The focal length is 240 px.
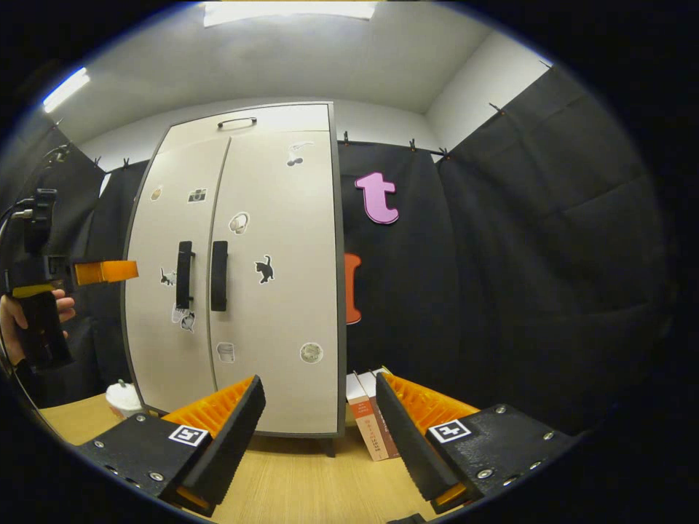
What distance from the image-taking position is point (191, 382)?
1.122 feet

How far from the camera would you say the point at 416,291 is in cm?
95.2

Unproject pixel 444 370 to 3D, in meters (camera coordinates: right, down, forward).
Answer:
(0.443, 0.537, 0.871)

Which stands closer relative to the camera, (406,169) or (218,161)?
(218,161)

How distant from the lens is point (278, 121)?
0.515 metres

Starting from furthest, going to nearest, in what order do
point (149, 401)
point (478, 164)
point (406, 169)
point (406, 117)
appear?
1. point (406, 117)
2. point (406, 169)
3. point (478, 164)
4. point (149, 401)

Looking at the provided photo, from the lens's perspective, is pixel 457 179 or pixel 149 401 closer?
pixel 149 401

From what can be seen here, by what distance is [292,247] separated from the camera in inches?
17.10

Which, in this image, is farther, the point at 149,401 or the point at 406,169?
the point at 406,169

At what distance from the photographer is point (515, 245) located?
736 millimetres

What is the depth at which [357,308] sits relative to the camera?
914 millimetres

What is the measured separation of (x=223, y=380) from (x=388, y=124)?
7.876 feet

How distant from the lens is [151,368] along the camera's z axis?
330 millimetres

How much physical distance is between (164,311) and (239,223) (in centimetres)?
27.3

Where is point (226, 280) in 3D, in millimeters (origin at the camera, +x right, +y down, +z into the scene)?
(-233, 40, 397)

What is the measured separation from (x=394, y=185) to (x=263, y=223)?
2.695 ft

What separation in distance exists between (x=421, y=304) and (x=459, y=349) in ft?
1.027

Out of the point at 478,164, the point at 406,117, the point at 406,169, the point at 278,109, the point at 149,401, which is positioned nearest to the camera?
the point at 149,401

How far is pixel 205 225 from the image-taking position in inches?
16.10

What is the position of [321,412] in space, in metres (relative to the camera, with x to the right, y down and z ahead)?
(-0.045, 0.351, 0.382)

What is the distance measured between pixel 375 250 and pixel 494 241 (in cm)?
52.3

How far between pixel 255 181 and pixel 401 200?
0.777 meters

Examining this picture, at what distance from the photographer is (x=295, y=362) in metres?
0.394
